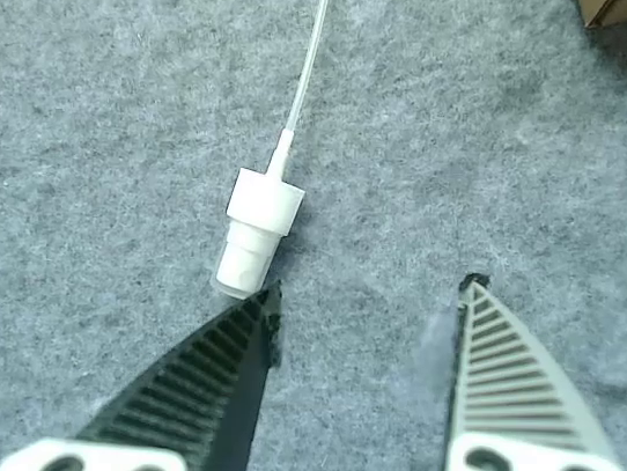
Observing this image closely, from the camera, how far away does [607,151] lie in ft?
0.56

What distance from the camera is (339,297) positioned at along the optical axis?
178 mm

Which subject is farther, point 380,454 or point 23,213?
point 23,213

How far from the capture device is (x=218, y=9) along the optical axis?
0.20 m

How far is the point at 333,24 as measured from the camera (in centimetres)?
18.8

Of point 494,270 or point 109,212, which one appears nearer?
point 494,270

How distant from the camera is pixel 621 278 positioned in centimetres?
16.6

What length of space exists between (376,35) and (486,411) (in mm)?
139

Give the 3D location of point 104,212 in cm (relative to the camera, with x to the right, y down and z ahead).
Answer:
(-7.8, -0.9, 19.3)

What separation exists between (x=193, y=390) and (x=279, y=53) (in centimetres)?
13.3

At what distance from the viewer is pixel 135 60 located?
197 mm

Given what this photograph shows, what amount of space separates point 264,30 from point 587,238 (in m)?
0.13

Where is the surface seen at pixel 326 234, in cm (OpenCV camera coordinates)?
(0.5, 0.0, 18.0)

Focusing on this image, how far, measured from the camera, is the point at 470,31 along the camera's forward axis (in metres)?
0.18

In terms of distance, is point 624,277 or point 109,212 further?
point 109,212

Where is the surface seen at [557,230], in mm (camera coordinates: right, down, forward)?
(78, -2, 171)

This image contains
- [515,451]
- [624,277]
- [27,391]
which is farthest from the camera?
[27,391]

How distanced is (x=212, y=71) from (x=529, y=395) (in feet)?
0.50

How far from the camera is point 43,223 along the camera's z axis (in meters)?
0.20

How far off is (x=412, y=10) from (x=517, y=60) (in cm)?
4.0

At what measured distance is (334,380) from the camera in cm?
17.6

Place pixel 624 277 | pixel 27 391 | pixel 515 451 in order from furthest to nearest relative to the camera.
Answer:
pixel 27 391
pixel 624 277
pixel 515 451

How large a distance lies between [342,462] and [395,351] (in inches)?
1.56
